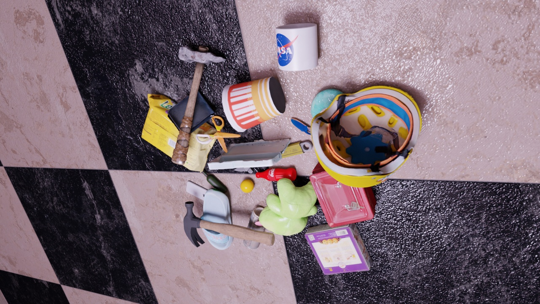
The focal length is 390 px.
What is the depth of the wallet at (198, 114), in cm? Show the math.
Edges: (175, 125), (207, 101)
Actual size ≈ 11.1 cm
Size in pixels = √((207 − 175)² + (125 − 101)²) = 40 px
Depth = focal length × actual size ÷ size in pixels = 390 × 11.1 ÷ 40 = 108.2 cm
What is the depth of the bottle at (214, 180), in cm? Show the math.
Edges: (202, 170), (226, 192)
Actual size ≈ 9.9 cm
Size in pixels = √((226 − 202)² + (192 − 170)²) = 33 px
Depth = focal length × actual size ÷ size in pixels = 390 × 9.9 ÷ 33 = 117.0 cm
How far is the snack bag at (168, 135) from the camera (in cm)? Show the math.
Edges: (147, 96), (215, 140)
Actual size ≈ 24.3 cm
Size in pixels = √((215 − 147)² + (140 − 96)²) = 81 px
Depth = focal length × actual size ÷ size in pixels = 390 × 24.3 ÷ 81 = 117.0 cm
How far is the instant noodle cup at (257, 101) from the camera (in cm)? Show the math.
Edges: (223, 110), (285, 98)
Actual size ≈ 15.7 cm
Size in pixels = √((285 − 223)² + (110 − 98)²) = 63 px
Depth = focal length × actual size ÷ size in pixels = 390 × 15.7 ÷ 63 = 97.2 cm
